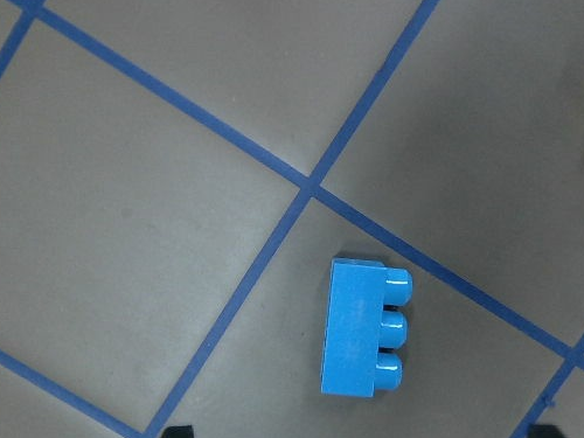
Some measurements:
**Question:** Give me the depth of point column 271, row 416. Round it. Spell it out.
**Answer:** Sixteen inches.

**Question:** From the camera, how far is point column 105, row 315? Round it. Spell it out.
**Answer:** Sixteen inches.

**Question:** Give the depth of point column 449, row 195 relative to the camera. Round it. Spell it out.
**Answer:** Sixteen inches.

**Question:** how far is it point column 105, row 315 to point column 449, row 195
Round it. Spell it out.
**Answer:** Eleven inches.

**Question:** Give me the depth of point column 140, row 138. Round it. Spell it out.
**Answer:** Sixteen inches.

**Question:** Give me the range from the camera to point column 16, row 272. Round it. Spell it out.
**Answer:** Sixteen inches.

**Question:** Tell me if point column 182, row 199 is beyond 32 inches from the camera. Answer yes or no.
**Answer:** No.

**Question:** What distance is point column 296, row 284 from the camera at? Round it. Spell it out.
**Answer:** Sixteen inches.

